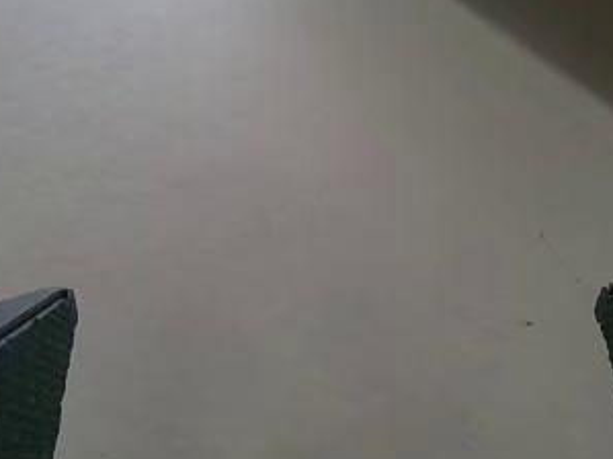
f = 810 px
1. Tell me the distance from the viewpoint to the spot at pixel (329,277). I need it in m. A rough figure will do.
0.17
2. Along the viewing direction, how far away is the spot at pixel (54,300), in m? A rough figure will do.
0.10
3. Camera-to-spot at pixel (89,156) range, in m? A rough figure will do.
0.18
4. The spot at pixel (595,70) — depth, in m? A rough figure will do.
0.23
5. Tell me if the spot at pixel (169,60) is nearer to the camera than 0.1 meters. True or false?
False.
